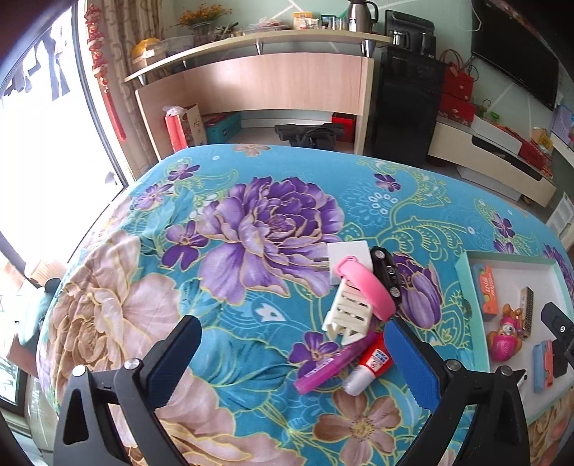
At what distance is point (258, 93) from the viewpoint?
112.9 cm

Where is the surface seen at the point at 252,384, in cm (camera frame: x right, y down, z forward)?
(-3.3, 11.2, 16.2)

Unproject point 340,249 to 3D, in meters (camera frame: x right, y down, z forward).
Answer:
(0.050, -0.003, 0.219)

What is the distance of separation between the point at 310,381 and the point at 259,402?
4.7 centimetres

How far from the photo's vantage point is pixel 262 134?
4.651ft

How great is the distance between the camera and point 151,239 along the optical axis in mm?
252

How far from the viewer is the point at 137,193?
0.336m

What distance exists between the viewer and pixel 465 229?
25.7 cm

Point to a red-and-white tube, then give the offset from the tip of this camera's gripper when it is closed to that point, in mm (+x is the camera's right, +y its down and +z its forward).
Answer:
[368,364], offset (63, 56, 26)

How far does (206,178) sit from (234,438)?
1.221ft

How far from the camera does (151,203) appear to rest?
0.311m

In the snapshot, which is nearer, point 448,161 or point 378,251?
point 378,251

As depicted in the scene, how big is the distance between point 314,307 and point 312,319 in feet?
0.043

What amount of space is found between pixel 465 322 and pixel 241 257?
271mm

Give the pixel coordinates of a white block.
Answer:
(350, 255)

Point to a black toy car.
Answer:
(387, 273)

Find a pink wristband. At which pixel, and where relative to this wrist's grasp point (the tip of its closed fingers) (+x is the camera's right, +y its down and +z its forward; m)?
(365,286), offset (0.057, -0.009, 0.029)

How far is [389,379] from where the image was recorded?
15.9 cm

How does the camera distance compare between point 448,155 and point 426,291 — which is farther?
point 448,155

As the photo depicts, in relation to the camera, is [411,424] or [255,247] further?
[255,247]

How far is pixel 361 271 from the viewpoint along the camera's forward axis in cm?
16.4

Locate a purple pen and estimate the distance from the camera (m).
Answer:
(332, 364), 0.160 m

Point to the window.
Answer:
[54, 200]
